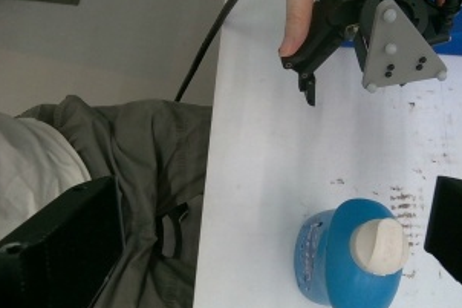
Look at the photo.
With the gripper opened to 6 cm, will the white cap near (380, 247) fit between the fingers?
yes
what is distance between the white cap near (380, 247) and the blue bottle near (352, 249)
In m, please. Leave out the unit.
0.020
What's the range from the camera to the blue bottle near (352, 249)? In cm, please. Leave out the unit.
20.8
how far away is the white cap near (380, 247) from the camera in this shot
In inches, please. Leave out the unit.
7.6
